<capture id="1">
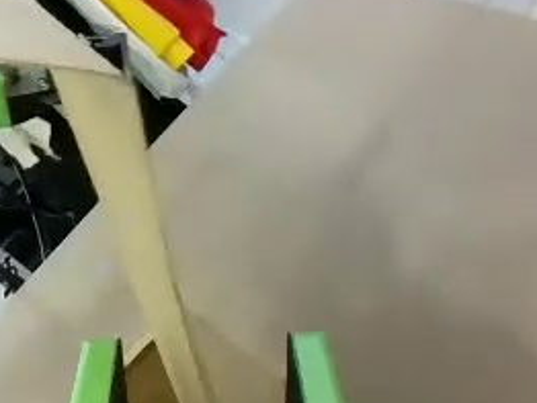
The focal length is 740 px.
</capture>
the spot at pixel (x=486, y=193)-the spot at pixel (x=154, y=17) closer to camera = spot at pixel (x=486, y=193)
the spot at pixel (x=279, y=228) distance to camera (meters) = 0.542
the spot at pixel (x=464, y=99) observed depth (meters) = 0.476
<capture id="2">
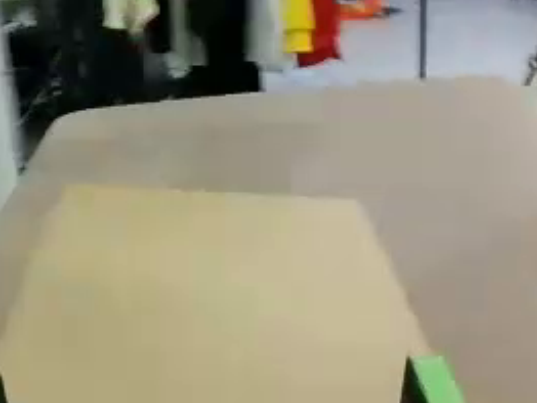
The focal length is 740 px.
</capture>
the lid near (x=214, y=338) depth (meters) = 0.336
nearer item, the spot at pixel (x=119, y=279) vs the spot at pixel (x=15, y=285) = spot at pixel (x=119, y=279)
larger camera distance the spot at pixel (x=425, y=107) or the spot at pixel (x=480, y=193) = spot at pixel (x=425, y=107)
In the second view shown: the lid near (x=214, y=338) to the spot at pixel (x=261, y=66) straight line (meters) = 1.621
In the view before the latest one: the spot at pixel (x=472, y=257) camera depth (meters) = 0.383
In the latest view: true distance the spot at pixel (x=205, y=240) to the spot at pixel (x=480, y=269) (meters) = 0.229
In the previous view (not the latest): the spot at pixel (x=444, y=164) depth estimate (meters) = 0.450
